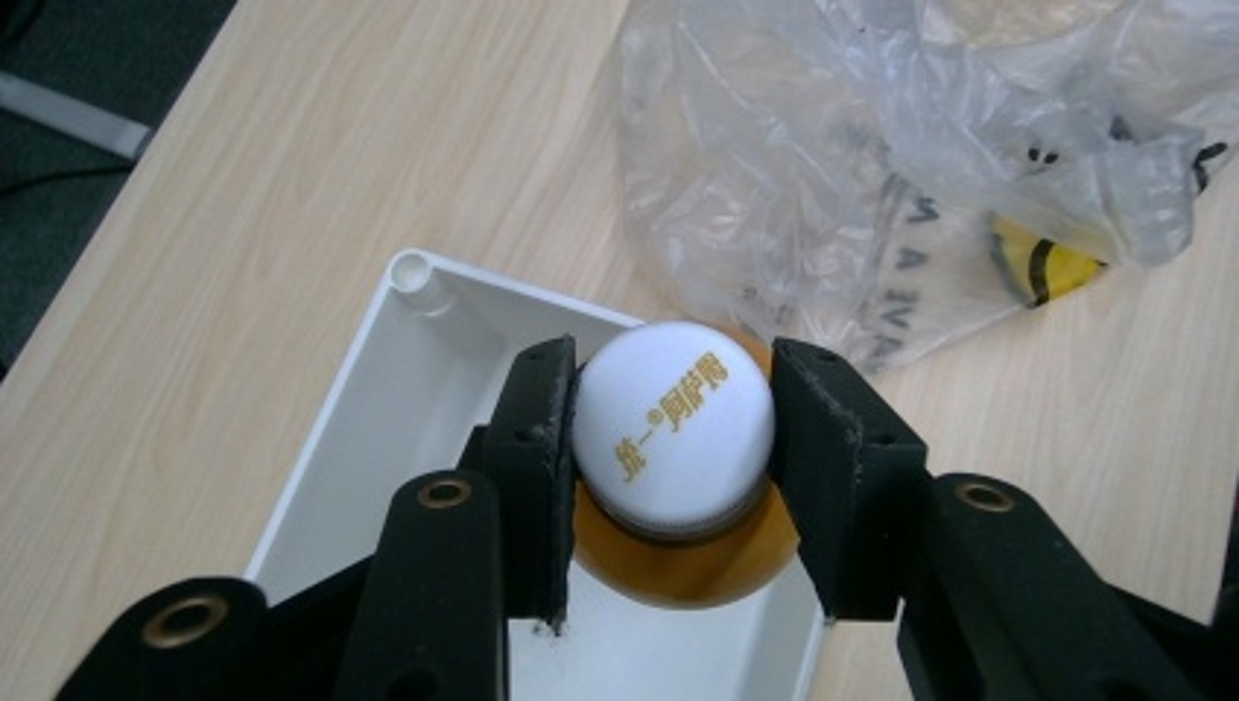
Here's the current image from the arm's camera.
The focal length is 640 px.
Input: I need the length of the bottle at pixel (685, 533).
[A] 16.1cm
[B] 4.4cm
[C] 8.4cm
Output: B
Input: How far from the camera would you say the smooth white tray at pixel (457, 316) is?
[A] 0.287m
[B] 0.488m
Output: A
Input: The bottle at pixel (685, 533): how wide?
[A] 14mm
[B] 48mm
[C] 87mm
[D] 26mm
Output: D
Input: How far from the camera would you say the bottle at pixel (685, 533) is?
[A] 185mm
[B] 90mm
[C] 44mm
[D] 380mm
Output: B
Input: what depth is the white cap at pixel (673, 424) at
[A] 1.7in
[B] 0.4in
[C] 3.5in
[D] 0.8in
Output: C
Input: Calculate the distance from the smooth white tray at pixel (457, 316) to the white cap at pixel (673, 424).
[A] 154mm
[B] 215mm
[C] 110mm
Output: B
